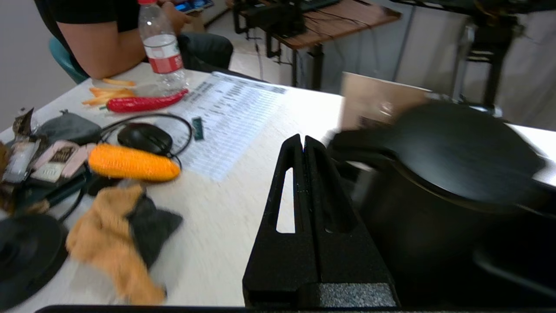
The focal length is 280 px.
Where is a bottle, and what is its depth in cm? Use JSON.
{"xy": [157, 33], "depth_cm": 52.2}
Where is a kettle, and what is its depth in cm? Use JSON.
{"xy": [456, 164], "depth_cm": 20.8}
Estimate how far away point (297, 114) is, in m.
0.58
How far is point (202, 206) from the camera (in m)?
0.42
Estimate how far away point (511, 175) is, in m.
0.20
